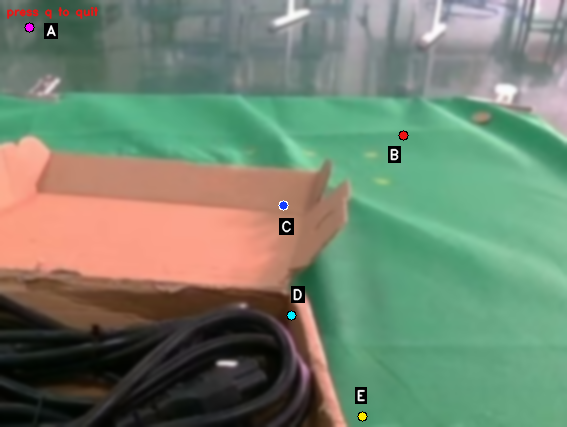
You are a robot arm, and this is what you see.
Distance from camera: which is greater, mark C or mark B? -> mark B
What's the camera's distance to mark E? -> around 32.8 cm
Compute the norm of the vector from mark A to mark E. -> around 372.5 cm
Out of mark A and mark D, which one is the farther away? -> mark A
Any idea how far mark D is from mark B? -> around 35.6 cm
